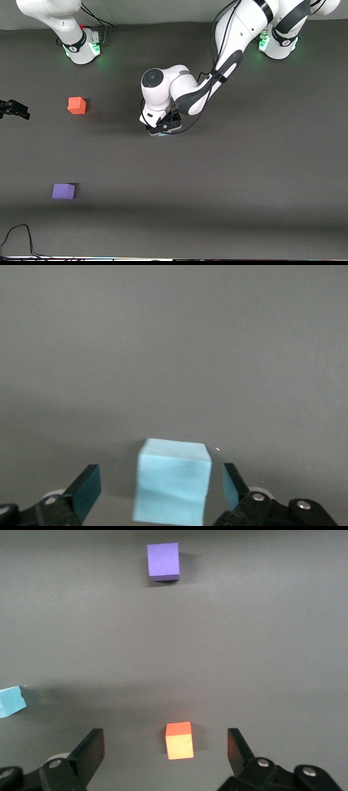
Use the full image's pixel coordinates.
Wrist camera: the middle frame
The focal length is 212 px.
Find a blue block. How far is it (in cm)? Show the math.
Pixel: (172, 482)
Opposite edges: (136, 479), (208, 486)
Size in the image = √((208 - 136)² + (486 - 479)²) = 72 px
Real size ≈ 6.4 cm
Depth = focal length × real size / size in the image = 212 × 6.4 / 72 = 18.8 cm
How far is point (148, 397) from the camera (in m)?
0.23
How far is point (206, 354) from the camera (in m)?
0.23
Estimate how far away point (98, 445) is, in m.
0.24
